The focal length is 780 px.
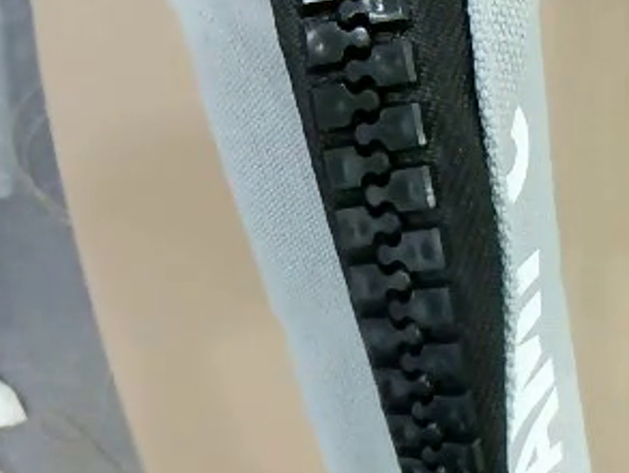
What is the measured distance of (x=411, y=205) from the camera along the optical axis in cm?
9.3

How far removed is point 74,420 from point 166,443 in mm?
1171

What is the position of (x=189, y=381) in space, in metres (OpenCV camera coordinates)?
(-0.091, 0.102, 0.550)

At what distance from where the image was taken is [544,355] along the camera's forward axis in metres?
0.135

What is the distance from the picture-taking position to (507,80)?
11.2cm

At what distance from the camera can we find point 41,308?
1.551 metres

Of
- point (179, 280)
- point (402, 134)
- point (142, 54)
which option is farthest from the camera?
point (179, 280)

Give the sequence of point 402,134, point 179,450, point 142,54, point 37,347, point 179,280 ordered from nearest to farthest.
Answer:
point 402,134 < point 142,54 < point 179,280 < point 179,450 < point 37,347

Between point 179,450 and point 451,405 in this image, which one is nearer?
point 451,405

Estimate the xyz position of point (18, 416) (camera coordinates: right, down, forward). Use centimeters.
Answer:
(-67.3, 38.4, 163.6)

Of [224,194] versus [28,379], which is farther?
[28,379]

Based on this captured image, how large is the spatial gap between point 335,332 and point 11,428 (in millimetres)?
1732

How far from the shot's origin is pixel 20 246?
1.504m

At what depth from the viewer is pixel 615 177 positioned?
47.6cm

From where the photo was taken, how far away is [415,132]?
0.091 meters

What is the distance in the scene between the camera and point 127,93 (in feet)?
1.606

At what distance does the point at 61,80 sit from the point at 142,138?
68mm

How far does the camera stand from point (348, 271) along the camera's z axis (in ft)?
0.321

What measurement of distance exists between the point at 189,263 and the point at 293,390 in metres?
0.115

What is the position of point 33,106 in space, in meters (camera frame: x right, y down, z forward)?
(-0.530, -0.244, 1.389)

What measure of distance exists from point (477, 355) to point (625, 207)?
424 mm

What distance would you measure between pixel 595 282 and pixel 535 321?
1.298 feet

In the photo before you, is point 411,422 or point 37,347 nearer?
point 411,422
